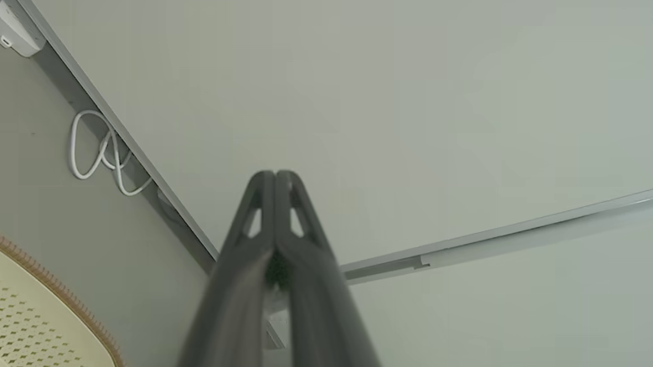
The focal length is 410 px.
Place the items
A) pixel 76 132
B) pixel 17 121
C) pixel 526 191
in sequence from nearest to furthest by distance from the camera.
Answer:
1. pixel 17 121
2. pixel 76 132
3. pixel 526 191

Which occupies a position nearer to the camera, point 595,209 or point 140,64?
point 140,64

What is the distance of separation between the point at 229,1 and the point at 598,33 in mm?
551

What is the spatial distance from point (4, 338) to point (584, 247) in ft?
3.289

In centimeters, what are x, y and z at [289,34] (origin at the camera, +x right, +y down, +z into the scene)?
(-5.6, -23.2, 61.9)

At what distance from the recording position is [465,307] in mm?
1016

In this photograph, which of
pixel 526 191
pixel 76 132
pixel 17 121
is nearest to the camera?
pixel 17 121

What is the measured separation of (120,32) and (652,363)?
1.443m

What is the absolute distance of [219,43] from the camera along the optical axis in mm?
626

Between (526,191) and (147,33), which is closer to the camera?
(147,33)

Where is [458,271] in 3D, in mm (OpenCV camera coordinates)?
(288, 190, 945)

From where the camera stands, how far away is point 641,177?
30.80 inches

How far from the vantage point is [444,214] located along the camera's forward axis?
848 mm

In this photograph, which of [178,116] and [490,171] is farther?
[490,171]

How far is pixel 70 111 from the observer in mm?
699

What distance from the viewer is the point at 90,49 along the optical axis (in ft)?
2.055

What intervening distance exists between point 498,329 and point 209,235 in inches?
28.82

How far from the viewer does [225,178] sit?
0.792 m

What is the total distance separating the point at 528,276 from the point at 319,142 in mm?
565

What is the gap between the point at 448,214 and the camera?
0.847m

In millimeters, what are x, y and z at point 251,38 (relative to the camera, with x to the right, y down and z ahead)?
(-116, -228, 622)

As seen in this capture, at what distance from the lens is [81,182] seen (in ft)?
2.256

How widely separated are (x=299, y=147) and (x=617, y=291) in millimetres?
777
